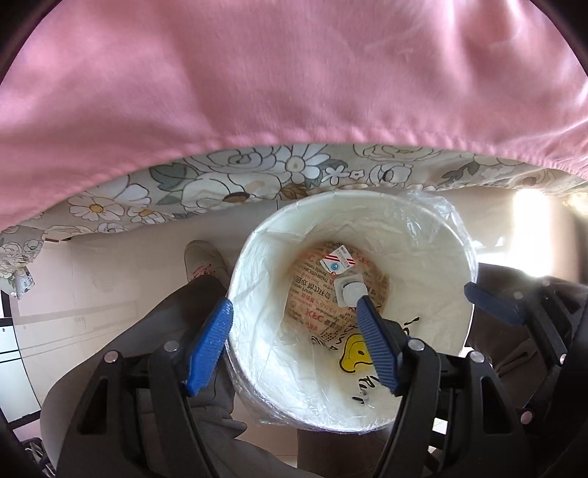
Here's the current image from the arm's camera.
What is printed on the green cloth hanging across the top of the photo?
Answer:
The cloth is pink and plain
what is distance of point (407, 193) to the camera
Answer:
7.3 in
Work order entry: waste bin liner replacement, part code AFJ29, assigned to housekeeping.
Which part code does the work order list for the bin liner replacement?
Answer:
AFJ29
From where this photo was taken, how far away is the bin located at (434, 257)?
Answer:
9.0 in
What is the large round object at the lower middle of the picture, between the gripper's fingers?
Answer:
A white, plastic-lined bin
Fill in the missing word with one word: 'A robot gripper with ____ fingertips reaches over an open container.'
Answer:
Blue
